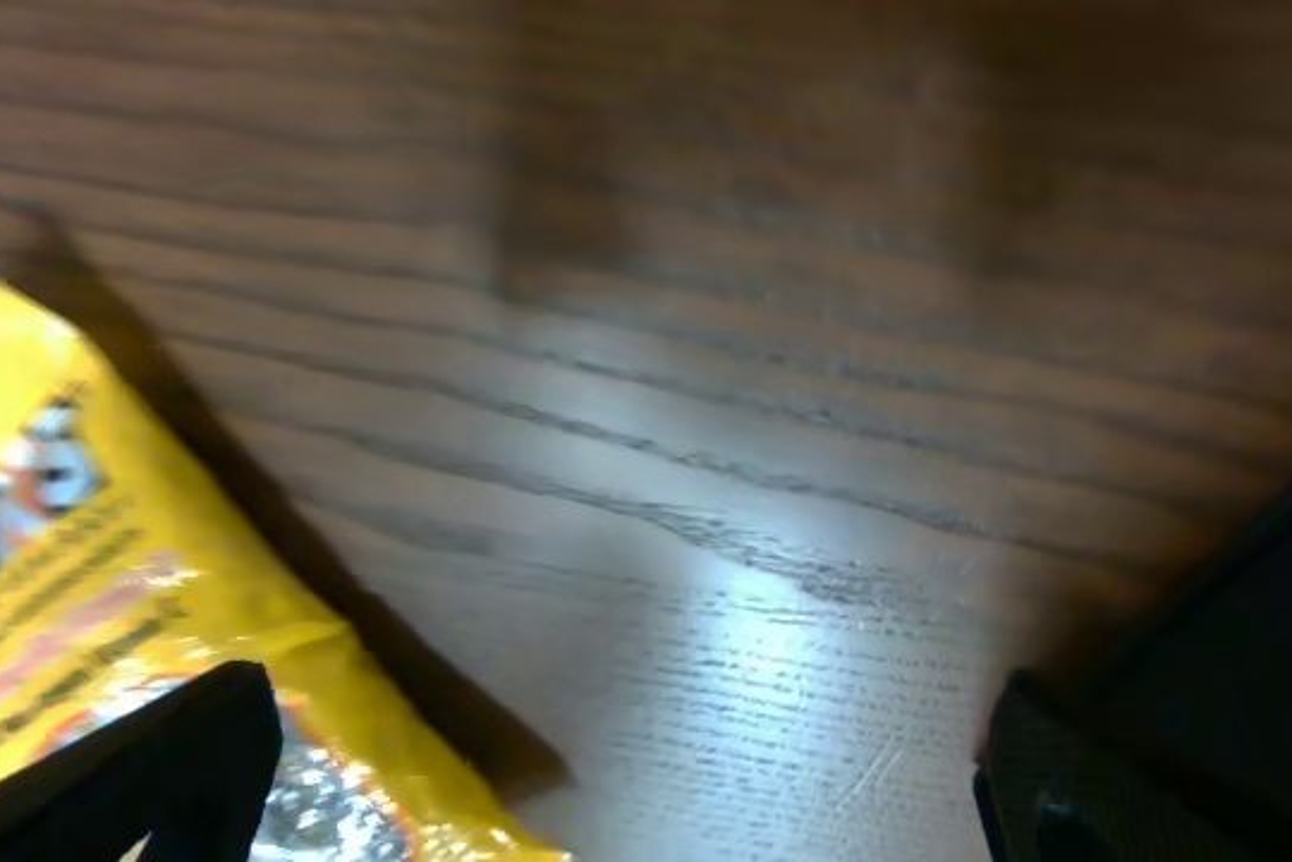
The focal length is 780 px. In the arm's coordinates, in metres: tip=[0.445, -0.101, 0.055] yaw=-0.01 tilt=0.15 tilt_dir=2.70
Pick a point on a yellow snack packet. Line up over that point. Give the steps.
Yellow snack packet: pixel (70, 578)
Where the gripper would land: (661, 489)
Error right in the picture ≈ -0.116 m
Error up in the picture ≈ -0.020 m
Picture right, in the arm's axes = (cos(yaw), sin(yaw)) = (cos(-0.01), sin(-0.01)) = (1.000, -0.010)
Picture up, in the arm's axes = (-sin(yaw), cos(yaw)) = (0.010, 1.000)
Move = error right * picture right + error up * picture up = -0.116 * (1.000, -0.010) + (-0.020) * (0.010, 1.000) = (-0.116, -0.019) m
Goal = tip + move = (0.445, -0.101) + (-0.116, -0.019) = (0.329, -0.120) m
Distance to move = sqrt((-0.116)^2 + (-0.019)^2) = 0.118 m
Already lined up (within 0.02 m)? 0.118 >= 0.02, so no
